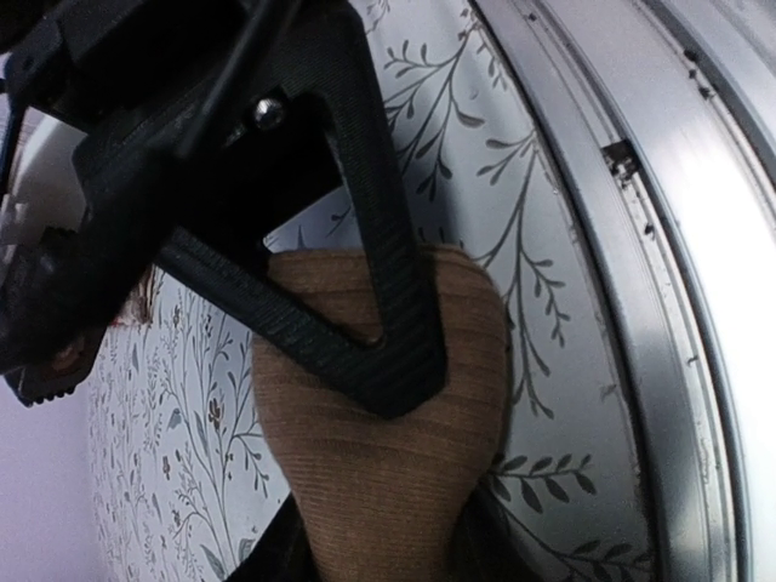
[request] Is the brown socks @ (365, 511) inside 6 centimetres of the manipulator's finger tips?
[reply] yes
